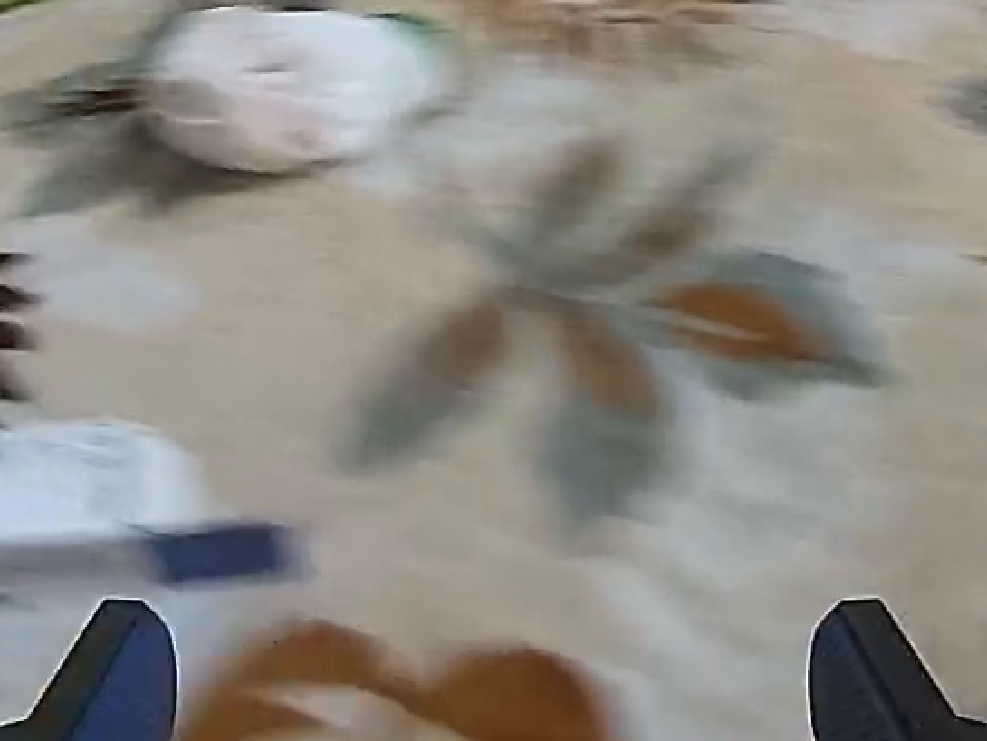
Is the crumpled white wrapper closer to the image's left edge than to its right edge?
yes
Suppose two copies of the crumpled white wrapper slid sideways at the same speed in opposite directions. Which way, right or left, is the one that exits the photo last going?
right
